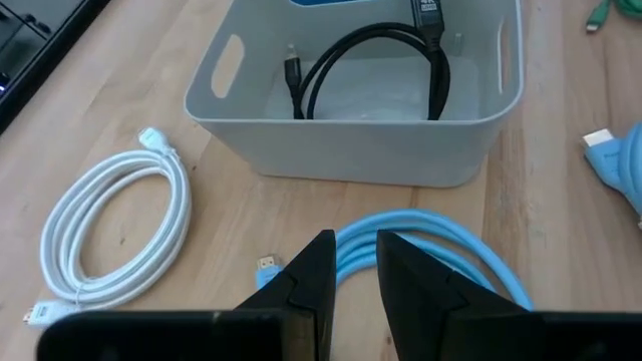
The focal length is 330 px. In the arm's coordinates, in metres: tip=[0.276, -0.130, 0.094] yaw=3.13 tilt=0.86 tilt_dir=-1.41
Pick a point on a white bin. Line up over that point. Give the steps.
White bin: at (371, 143)
Going straight down, the gripper lands at: (373, 295)
Gap right in the image ~ 0.008 m
Gap up in the image ~ 0.072 m
Image right, in the arm's axes = (cos(yaw), sin(yaw)) = (cos(3.13), sin(3.13)) = (-1.000, 0.012)
Image up, in the arm's axes = (-sin(yaw), cos(yaw)) = (-0.012, -1.000)
Move = gap right * image right + gap up * image up = 0.008 * (-1.000, 0.012) + 0.072 * (-0.012, -1.000) = (-0.009, -0.072) m
Goal = tip + move = (0.276, -0.130) + (-0.009, -0.072) = (0.267, -0.202) m
Distance to move = sqrt((-0.009)**2 + (-0.072)**2) = 0.073 m
Lined up before the move (within 0.02 m)? 0.073 >= 0.02, so no
